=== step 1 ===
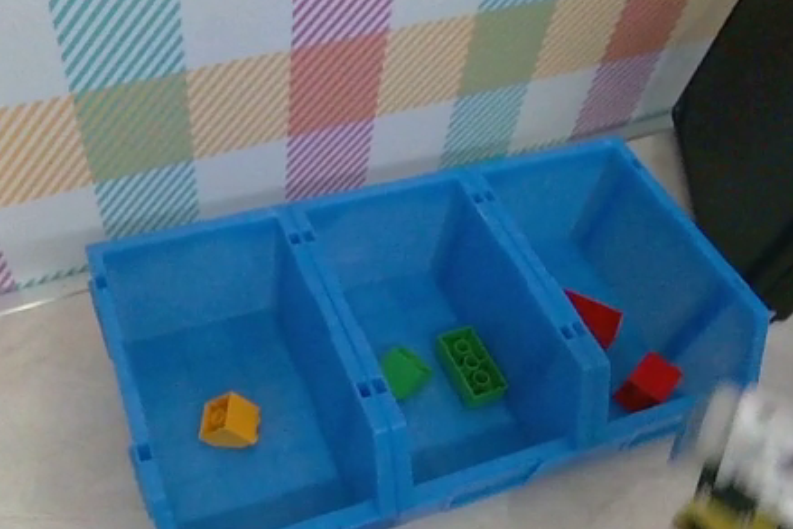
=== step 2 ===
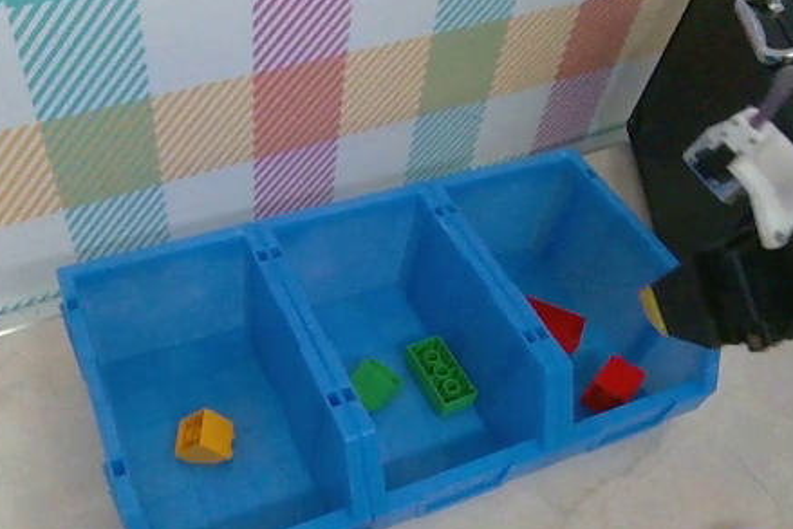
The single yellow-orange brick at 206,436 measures 4.5cm across.
